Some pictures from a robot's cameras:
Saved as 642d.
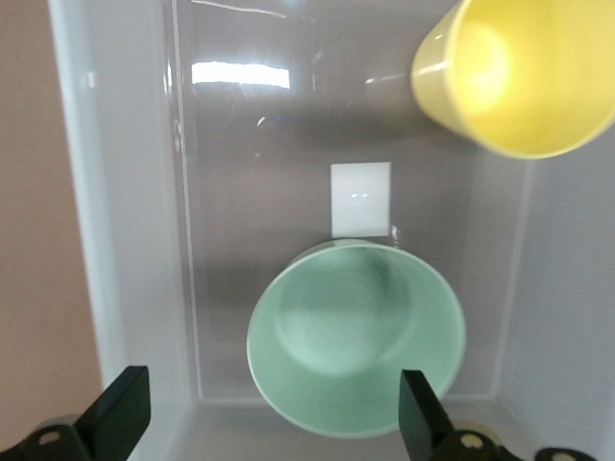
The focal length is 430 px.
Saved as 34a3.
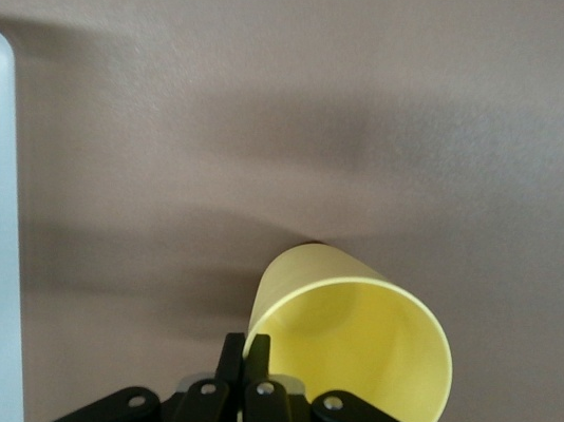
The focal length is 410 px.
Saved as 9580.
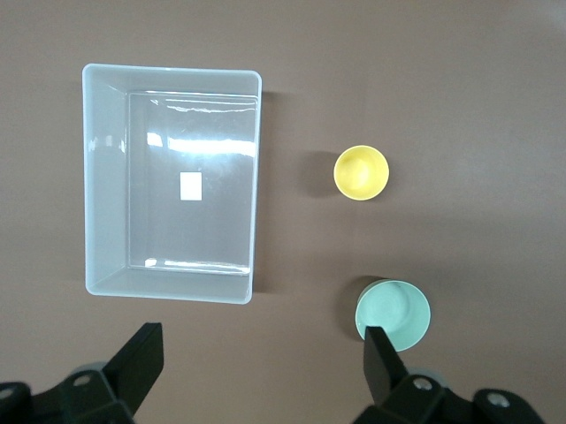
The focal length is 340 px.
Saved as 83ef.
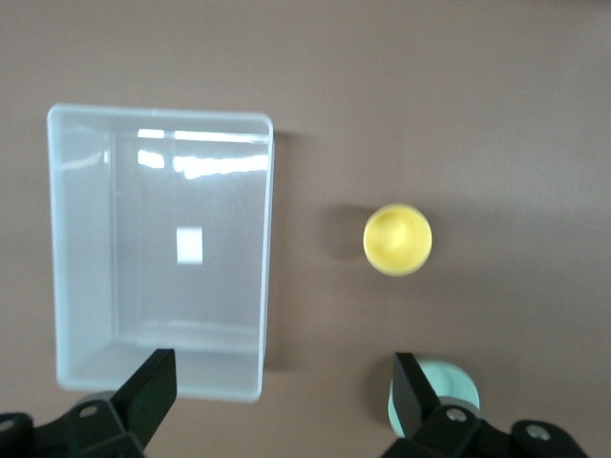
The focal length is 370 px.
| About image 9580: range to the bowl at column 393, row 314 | 58.7 cm |
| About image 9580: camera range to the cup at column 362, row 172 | 55.1 cm |
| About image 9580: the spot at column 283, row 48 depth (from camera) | 54.2 cm |
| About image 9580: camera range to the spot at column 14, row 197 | 57.5 cm |
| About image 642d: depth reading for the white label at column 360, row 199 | 26.0 cm |
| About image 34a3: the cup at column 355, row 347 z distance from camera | 20.6 cm |
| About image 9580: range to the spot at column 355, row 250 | 57.7 cm |
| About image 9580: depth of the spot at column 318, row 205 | 56.9 cm |
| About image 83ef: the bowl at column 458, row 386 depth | 50.9 cm |
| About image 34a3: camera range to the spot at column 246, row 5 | 18.7 cm |
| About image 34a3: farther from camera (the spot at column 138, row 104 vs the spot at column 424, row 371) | the spot at column 138, row 104 |
